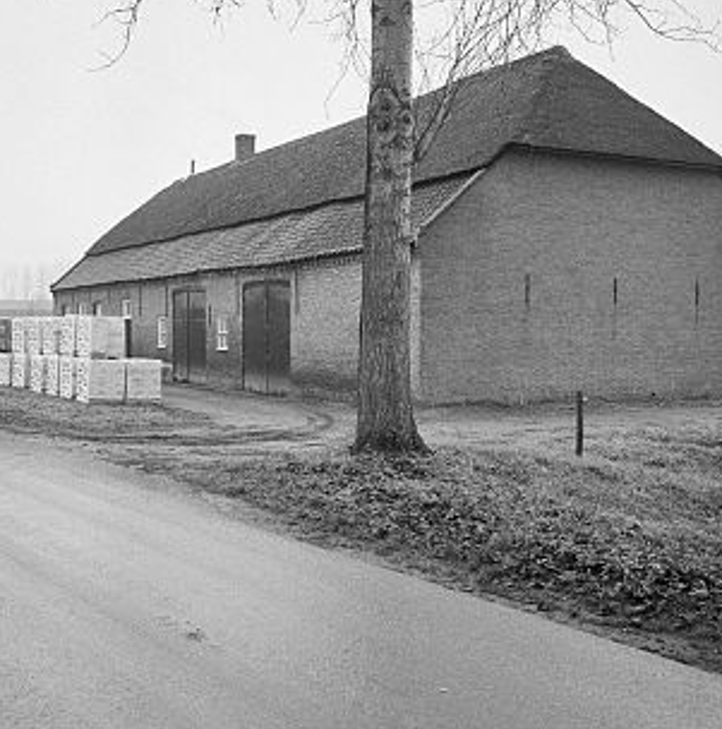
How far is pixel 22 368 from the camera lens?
83.9 ft

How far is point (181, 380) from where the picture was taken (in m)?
30.4

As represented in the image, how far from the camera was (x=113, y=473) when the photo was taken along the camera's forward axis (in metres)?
11.2

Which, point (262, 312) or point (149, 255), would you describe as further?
point (149, 255)

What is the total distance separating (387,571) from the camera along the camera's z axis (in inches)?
276

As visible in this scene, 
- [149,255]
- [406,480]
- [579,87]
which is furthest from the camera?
[149,255]

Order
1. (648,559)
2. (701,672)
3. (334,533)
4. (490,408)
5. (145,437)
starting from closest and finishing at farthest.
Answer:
1. (701,672)
2. (648,559)
3. (334,533)
4. (145,437)
5. (490,408)

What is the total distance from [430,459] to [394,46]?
181 inches

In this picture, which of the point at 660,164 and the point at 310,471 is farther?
the point at 660,164

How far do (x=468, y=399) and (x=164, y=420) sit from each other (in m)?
7.37

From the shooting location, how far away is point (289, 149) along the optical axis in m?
34.4

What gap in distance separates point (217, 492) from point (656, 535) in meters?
4.37

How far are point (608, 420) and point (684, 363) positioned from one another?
6849 millimetres

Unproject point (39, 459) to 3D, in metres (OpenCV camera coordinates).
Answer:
(-4.07, 1.20, 12.02)

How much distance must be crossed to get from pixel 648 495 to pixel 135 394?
12.6 meters

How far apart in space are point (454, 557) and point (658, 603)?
1652 mm

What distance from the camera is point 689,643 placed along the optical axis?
5619 mm

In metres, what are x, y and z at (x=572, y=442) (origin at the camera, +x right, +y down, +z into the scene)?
(3.25, 1.22, 15.84)

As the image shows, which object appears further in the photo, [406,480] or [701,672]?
[406,480]

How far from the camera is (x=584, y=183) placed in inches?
961

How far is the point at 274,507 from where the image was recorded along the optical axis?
931 centimetres

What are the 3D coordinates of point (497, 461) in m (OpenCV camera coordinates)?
(1.67, 1.21, 12.49)

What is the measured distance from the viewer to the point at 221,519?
8763 millimetres
